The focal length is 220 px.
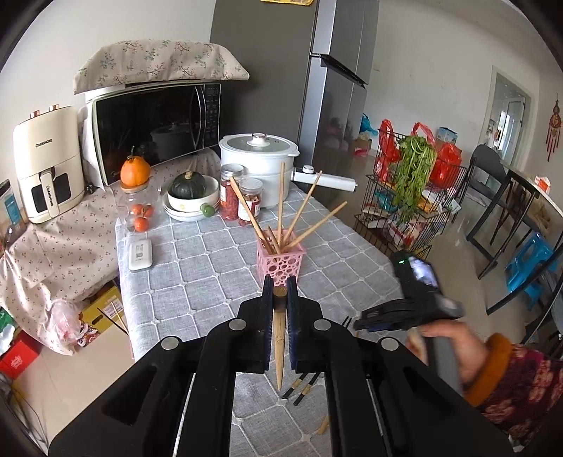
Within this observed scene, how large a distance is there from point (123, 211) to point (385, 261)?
685mm

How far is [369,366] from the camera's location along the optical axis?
6.3 centimetres

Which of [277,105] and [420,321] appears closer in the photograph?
[420,321]

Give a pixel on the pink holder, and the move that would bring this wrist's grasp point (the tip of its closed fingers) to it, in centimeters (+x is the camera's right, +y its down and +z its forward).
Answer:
(279,262), offset (-0.3, 2.2, 24.4)

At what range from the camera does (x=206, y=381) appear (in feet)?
0.159

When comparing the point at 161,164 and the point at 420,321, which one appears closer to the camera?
the point at 420,321

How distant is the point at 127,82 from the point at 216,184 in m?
0.397

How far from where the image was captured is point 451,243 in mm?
1223

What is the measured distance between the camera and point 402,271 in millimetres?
249

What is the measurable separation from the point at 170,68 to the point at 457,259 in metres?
1.750

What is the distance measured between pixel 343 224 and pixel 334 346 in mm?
592

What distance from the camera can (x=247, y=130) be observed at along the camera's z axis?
87.0 centimetres

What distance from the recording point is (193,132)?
2.093ft

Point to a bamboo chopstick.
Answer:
(279,337)

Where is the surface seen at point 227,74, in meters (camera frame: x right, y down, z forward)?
(-0.181, -0.523, 0.578)

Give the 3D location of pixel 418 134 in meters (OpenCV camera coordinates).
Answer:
(0.423, -0.292, 0.522)

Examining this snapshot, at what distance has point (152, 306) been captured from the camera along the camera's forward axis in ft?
1.116

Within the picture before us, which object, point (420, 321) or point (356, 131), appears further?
point (356, 131)

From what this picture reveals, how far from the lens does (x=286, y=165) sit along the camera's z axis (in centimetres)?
58.6
